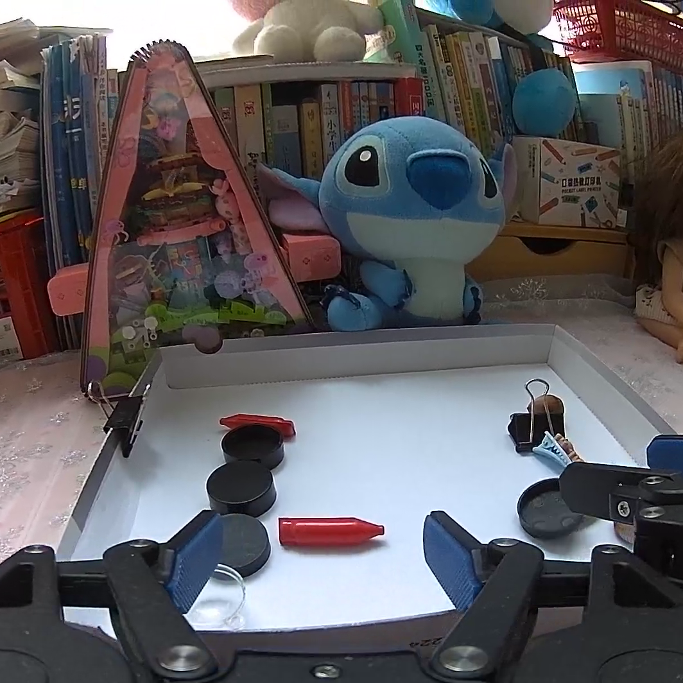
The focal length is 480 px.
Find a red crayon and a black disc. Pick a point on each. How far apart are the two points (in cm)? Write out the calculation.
Red crayon: pixel (295, 531), depth ≈ 20.8 cm
Black disc: pixel (241, 487), depth ≈ 23.0 cm
Offset across the image ≈ 3.2 cm
Depth offset = 23.0 − 20.8 = 2.2 cm
Distance = √(offset across the image² + depth offset²) = √(3.2² + 2.2²) = 3.9 cm
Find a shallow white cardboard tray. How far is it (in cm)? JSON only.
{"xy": [398, 418], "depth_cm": 30.0}
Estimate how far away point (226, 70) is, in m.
0.349
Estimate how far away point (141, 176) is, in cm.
27.9
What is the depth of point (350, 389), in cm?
33.1
